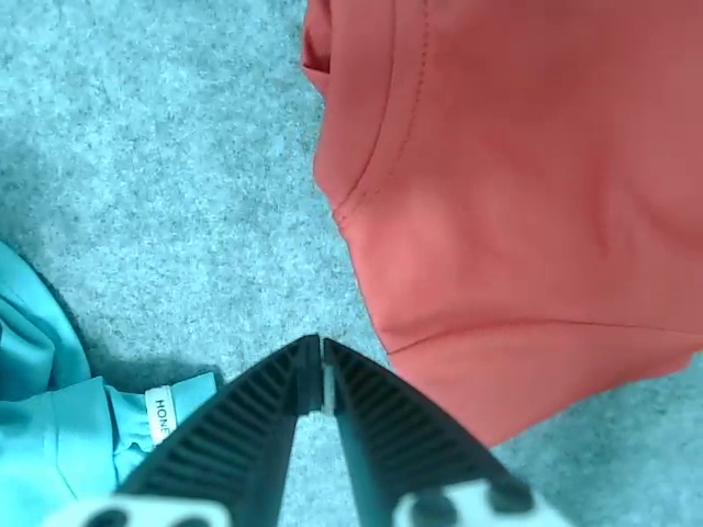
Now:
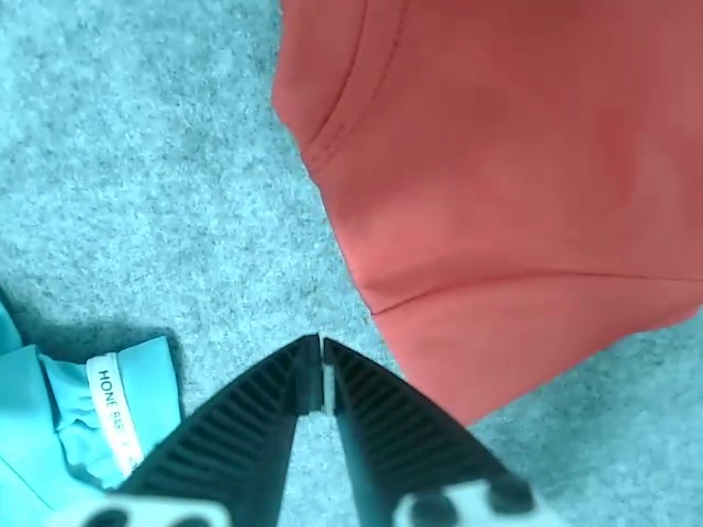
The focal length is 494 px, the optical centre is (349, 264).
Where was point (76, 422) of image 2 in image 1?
[132, 445]
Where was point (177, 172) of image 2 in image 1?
[234, 231]
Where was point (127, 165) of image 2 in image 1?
[195, 224]
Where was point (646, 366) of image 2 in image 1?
[651, 414]
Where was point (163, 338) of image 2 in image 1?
[210, 374]
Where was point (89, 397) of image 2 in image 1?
[147, 423]
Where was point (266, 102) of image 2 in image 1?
[309, 175]
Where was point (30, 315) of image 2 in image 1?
[99, 351]
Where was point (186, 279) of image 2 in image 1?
[234, 322]
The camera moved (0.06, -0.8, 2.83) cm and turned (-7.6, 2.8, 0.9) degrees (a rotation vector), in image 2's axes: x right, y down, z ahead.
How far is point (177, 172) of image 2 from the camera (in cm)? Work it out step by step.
Same point in image 1: (234, 231)
Lens distortion: small
Without the rotation = (234, 231) rotated by (7.6, -2.8, -0.9) degrees = (205, 165)
Parallax in x = 205 − 177 = 28 px
Pixels from centre = 205 − 349 = -144 px
Depth = (focal length × move right − pixels from centre × move ahead) / parallax = (494 × 0.06 − (-144) × 2.83) / 28 = (29.64 − (-407.52)) / 28 = 437.16 / 28 = 15.6 cm
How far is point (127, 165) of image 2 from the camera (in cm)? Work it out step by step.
Same point in image 1: (195, 224)
Lens distortion: small
Without the rotation = (195, 224) rotated by (7.6, -2.8, -0.9) degrees = (164, 158)
Parallax in x = 164 − 127 = 37 px
Pixels from centre = 164 − 349 = -185 px
Depth = (focal length × move right − pixels from centre × move ahead) / parallax = (494 × 0.06 − (-185) × 2.83) / 37 = (29.64 − (-523.55)) / 37 = 553.19 / 37 = 15.0 cm
